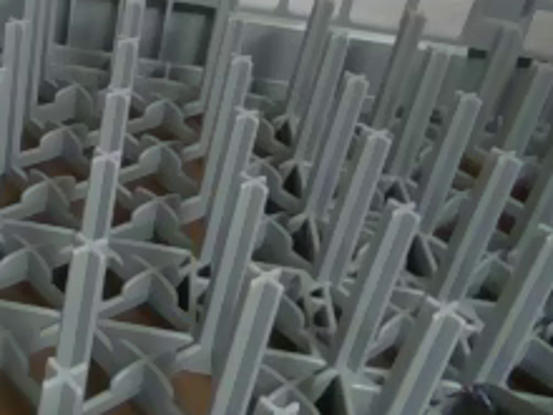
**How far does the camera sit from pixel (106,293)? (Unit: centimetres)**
35.8 centimetres

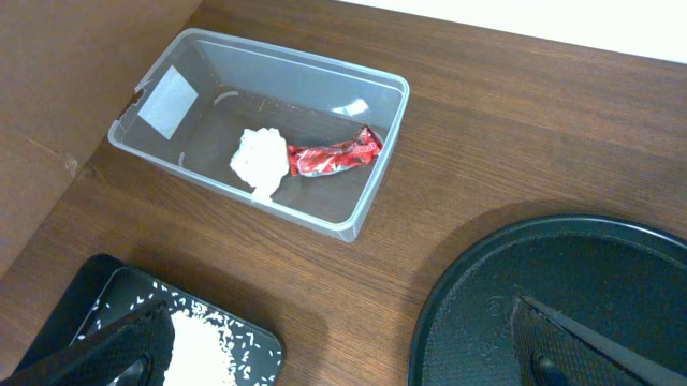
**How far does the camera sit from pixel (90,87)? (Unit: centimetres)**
49.4 centimetres

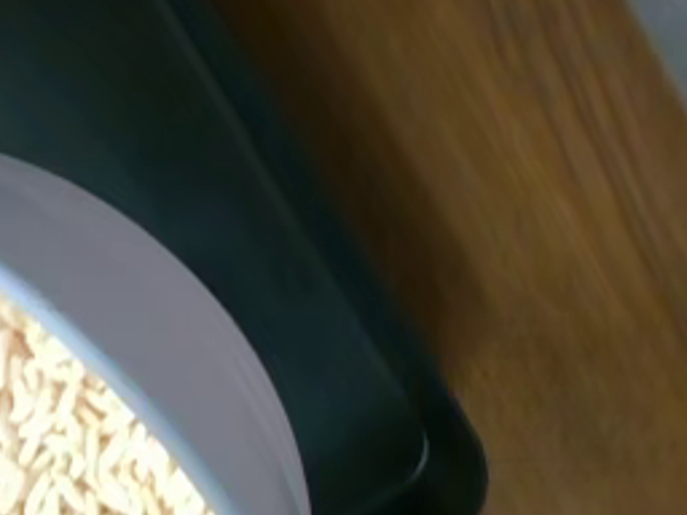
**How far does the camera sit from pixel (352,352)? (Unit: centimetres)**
28.7 centimetres

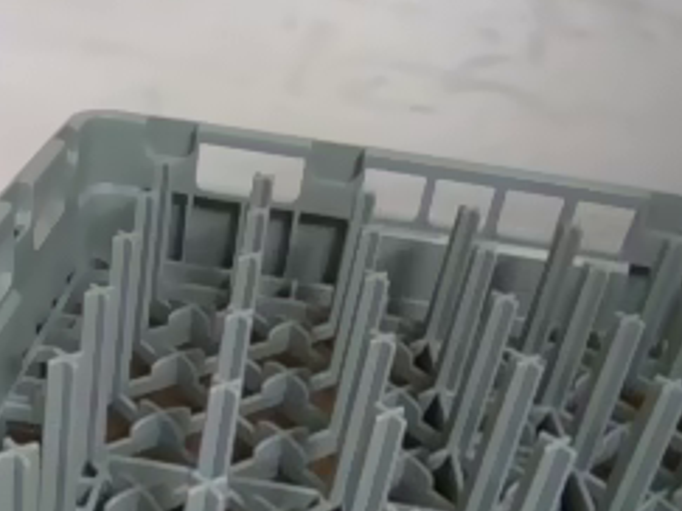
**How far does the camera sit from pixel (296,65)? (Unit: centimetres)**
57.4 centimetres

